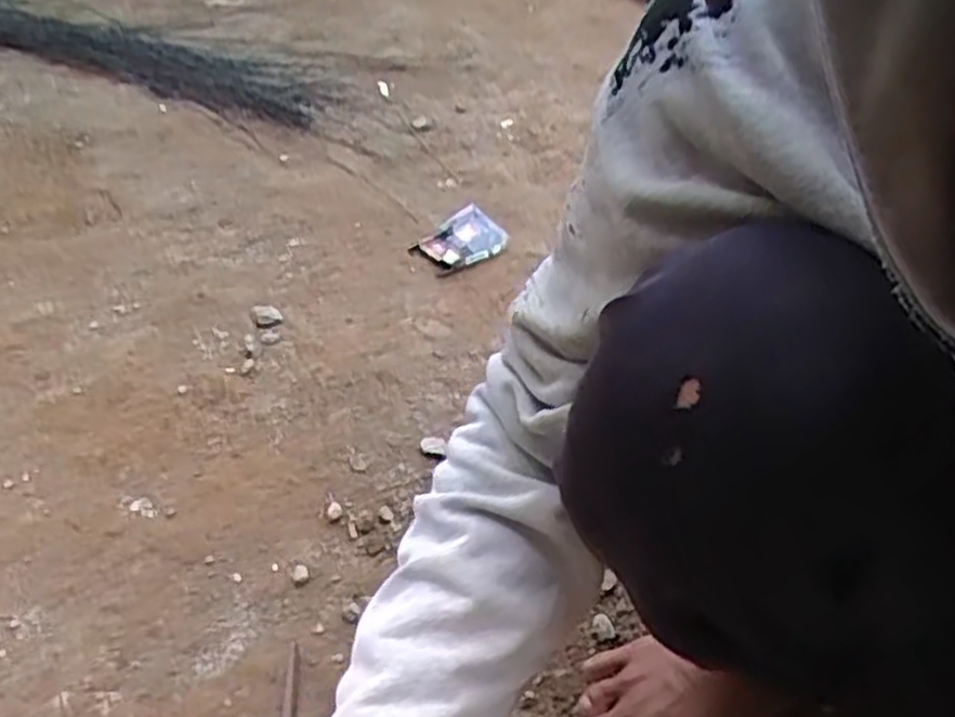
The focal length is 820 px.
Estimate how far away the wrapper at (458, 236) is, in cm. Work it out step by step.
Opposite edges: (408, 250), (508, 236)
Actual size ≈ 10.7 cm
Size in the image = √((508 − 408)² + (250 − 236)²) = 101 px
Depth = focal length × actual size / size in the image = 820 × 10.7 / 101 = 86.9 cm
